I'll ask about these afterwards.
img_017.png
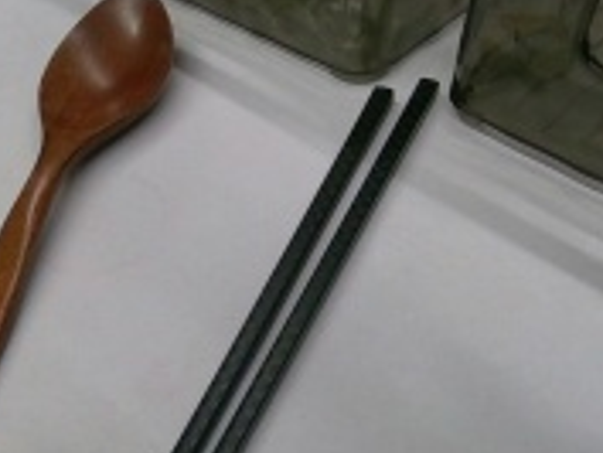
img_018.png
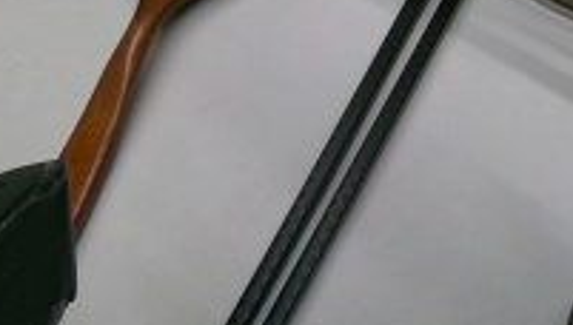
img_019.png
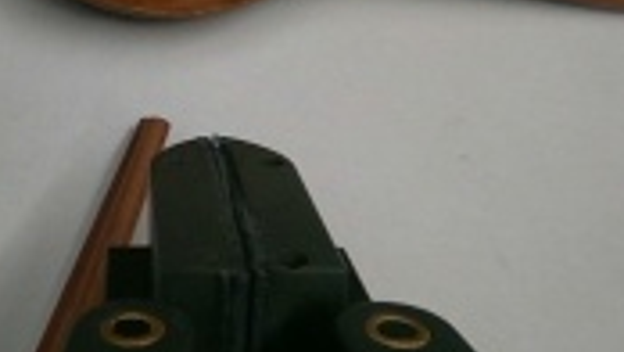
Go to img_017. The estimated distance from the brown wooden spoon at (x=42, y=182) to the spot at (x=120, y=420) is 75 mm.
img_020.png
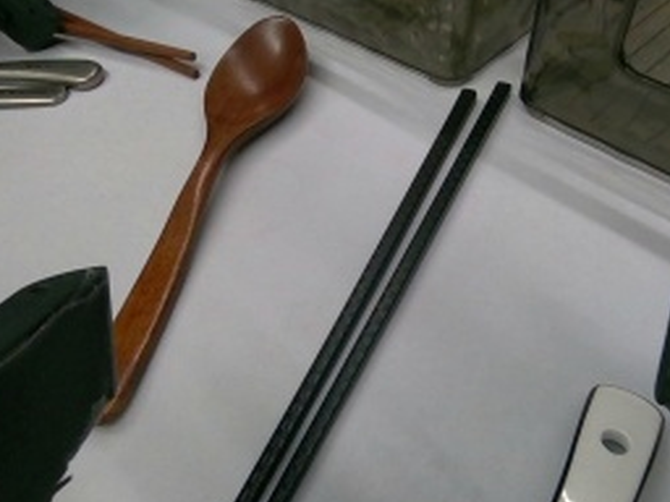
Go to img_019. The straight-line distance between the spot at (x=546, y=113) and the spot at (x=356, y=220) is 53 mm.
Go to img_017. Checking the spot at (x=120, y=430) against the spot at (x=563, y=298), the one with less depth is the spot at (x=120, y=430).
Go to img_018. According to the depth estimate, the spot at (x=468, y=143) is 172 mm from the camera.
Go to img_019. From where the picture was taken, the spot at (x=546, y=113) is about 178 mm away.
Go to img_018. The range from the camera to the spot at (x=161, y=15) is 199 mm.
